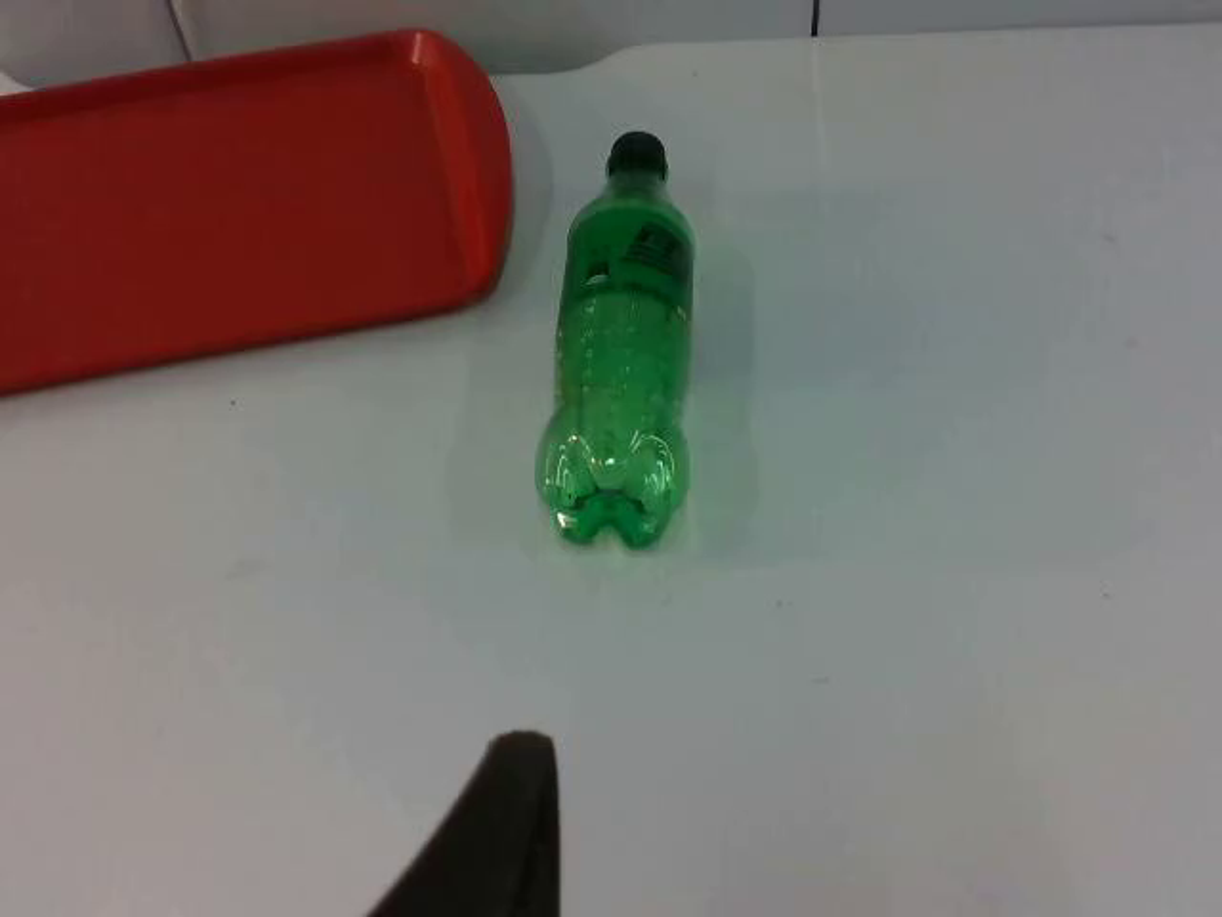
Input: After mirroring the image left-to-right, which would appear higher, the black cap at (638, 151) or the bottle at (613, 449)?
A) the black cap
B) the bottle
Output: A
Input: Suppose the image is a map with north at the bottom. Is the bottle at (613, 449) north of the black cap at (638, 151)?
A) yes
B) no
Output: A
